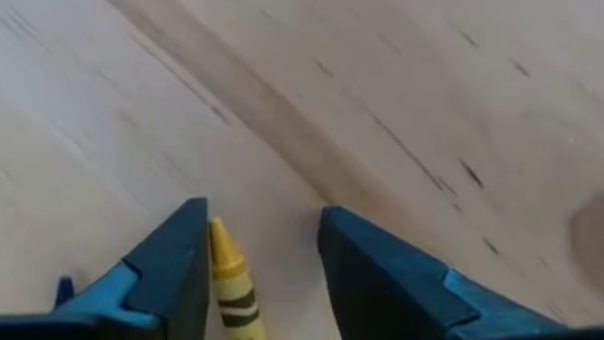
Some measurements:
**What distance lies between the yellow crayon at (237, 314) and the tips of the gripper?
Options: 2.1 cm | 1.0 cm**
2.1 cm

